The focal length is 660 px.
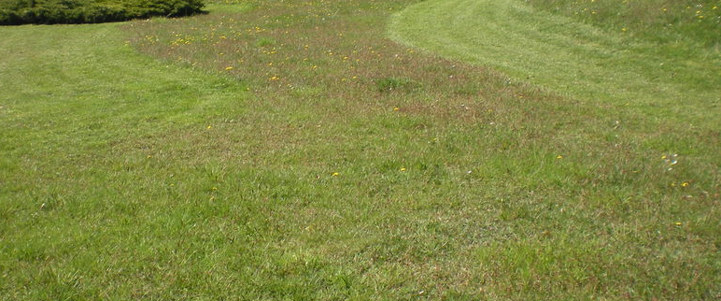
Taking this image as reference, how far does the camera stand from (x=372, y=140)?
6.65 meters

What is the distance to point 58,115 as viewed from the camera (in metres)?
7.80

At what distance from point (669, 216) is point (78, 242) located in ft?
13.7

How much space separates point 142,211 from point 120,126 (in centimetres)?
271

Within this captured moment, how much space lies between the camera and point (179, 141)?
263 inches

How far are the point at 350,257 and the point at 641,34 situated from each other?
990cm

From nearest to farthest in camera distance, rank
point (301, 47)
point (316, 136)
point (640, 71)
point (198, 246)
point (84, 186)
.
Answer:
point (198, 246)
point (84, 186)
point (316, 136)
point (640, 71)
point (301, 47)

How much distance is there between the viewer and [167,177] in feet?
18.5

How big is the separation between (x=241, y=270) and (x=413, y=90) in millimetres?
5235

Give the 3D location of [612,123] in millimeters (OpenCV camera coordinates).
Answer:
(2795, -295, 7375)

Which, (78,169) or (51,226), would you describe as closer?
(51,226)

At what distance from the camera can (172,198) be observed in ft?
16.8

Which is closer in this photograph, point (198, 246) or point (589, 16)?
point (198, 246)

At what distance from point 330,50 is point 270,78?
2.69 m

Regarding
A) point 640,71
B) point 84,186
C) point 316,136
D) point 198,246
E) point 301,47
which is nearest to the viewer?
point 198,246

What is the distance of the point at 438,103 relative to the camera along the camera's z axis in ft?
26.8

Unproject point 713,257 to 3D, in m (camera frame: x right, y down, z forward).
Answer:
(2.28, 0.69, 4.28)

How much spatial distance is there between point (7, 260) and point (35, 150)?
2.58m

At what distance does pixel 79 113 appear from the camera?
309 inches

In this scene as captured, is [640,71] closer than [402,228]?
No

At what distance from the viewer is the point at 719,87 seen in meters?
9.25

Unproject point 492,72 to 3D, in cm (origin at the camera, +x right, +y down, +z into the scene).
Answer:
(207, -122, 1039)

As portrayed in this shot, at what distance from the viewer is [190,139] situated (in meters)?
6.74
